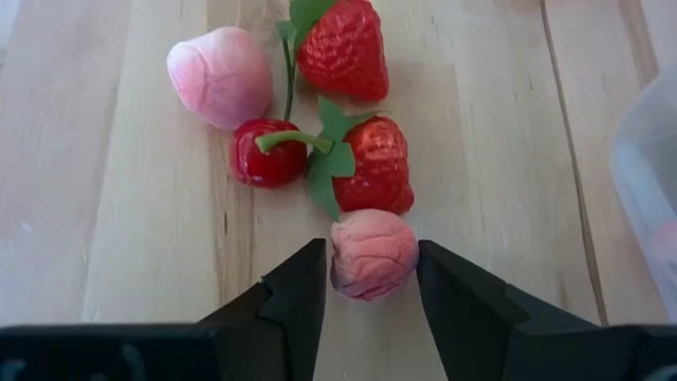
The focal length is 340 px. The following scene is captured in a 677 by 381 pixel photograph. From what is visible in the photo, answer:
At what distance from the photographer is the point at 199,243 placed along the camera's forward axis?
11.6 centimetres

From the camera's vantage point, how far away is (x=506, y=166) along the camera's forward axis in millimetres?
128

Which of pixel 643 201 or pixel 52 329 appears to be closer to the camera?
pixel 52 329

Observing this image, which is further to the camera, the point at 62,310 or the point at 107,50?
the point at 107,50

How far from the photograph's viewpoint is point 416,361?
0.361 ft

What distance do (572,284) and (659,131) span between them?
0.244ft

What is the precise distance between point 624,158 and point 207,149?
15.9 cm

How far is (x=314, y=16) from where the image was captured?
112mm

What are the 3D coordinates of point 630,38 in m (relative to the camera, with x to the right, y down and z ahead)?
(0.125, -0.067, 0.146)

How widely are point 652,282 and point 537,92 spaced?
3.15 inches

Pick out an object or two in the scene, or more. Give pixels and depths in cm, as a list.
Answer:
- cherry [267,158]: 10.3 cm
- pink berry [370,252]: 9.6 cm
- pink peach [220,76]: 10.5 cm

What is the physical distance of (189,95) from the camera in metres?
0.104

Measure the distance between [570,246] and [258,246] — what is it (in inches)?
4.35

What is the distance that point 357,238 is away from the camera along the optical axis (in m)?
0.098

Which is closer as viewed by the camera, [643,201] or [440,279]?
[440,279]

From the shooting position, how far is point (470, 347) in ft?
0.237

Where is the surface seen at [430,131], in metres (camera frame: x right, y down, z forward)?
(0.034, -0.024, 0.131)

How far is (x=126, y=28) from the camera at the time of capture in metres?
0.136
